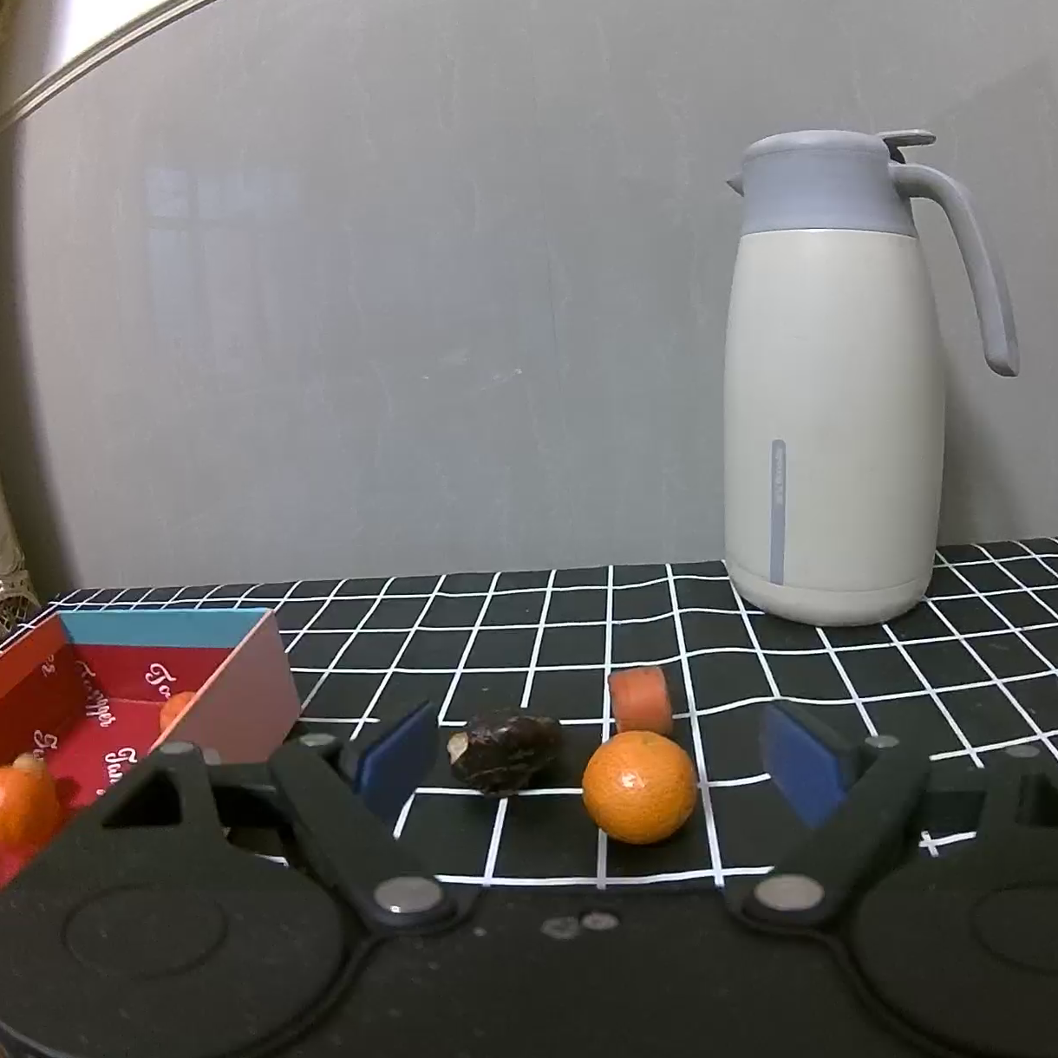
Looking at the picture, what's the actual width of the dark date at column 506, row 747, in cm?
From the image, the width of the dark date at column 506, row 747 is estimated at 4.2cm.

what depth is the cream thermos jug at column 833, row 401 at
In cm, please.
The cream thermos jug at column 833, row 401 is at a depth of 29.1cm.

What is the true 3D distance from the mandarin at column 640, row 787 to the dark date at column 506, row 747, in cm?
The real-world distance between the mandarin at column 640, row 787 and the dark date at column 506, row 747 is approximately 5.3cm.

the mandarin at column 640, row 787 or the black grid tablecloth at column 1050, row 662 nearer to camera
In this photo, of the mandarin at column 640, row 787 and the black grid tablecloth at column 1050, row 662, the one closer to the camera is the mandarin.

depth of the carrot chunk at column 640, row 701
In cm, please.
The range from the camera to the carrot chunk at column 640, row 701 is 24.7cm.

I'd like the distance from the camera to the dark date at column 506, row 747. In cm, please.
The range from the camera to the dark date at column 506, row 747 is 22.1cm.

